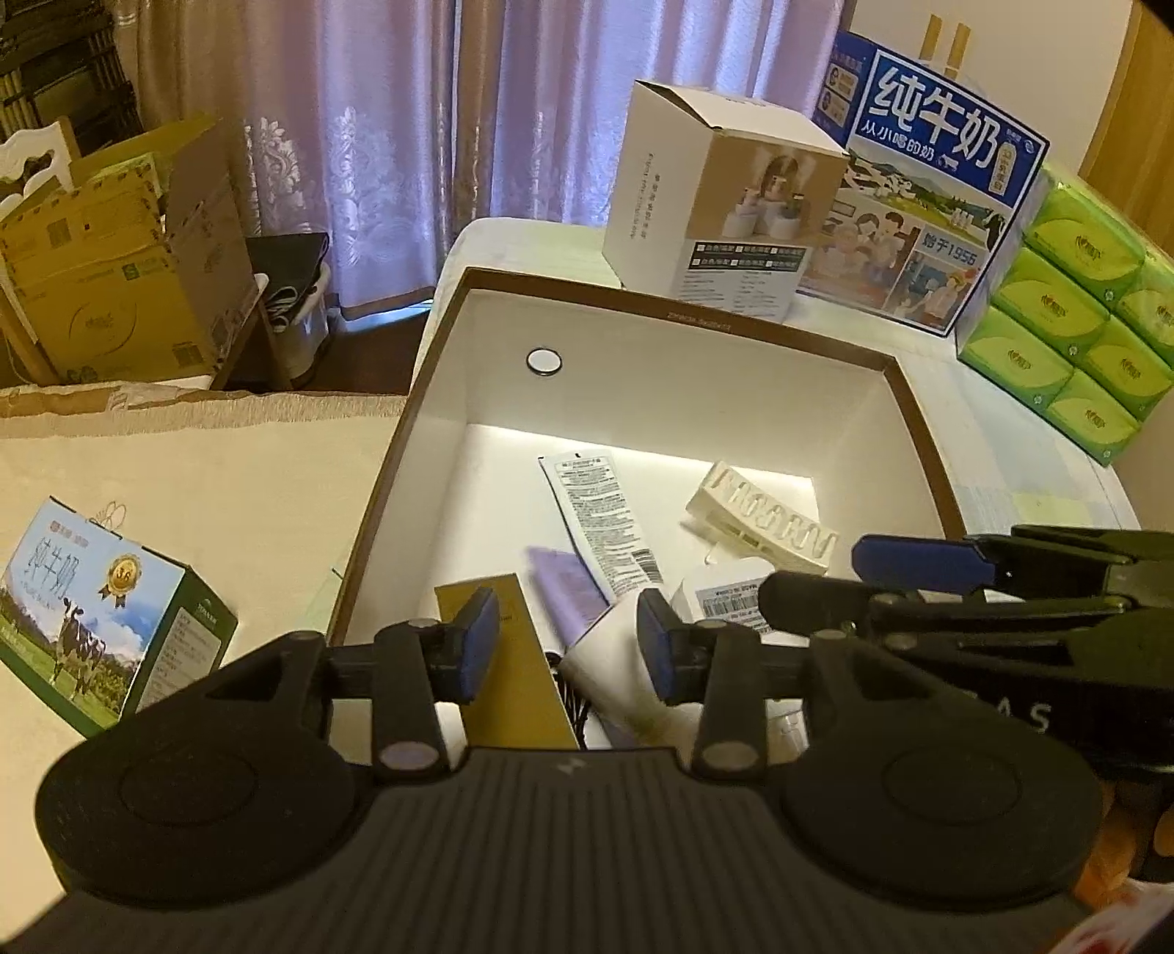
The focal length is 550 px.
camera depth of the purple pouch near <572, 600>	10.5 in
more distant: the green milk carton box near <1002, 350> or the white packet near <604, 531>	The green milk carton box
